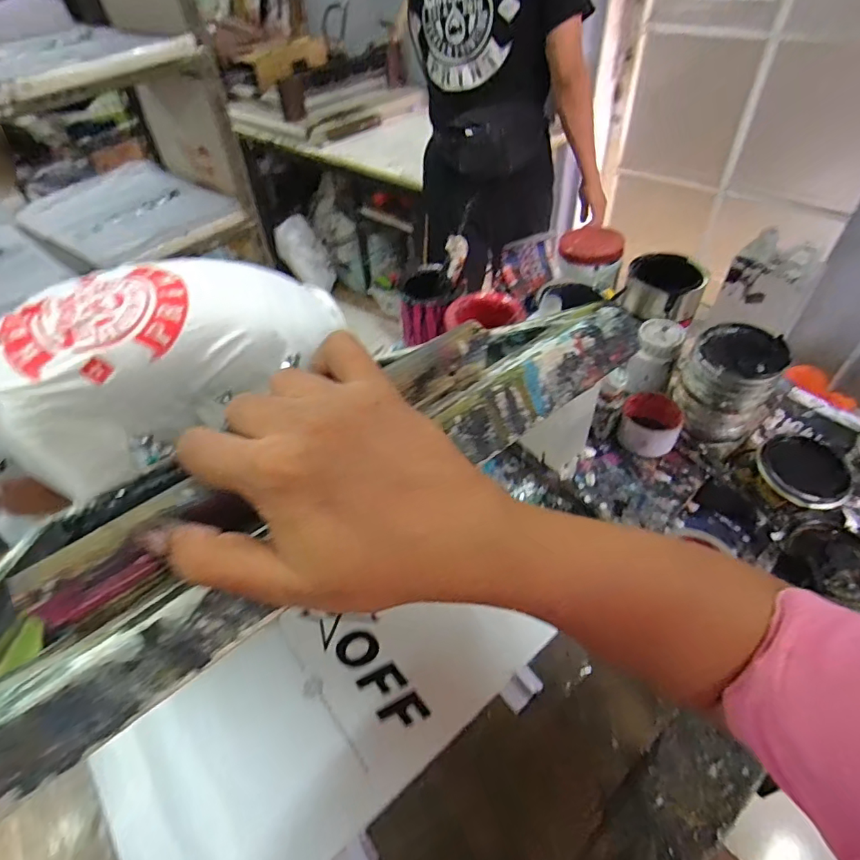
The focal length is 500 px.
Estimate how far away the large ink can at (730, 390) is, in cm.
66.4
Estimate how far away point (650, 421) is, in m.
0.636
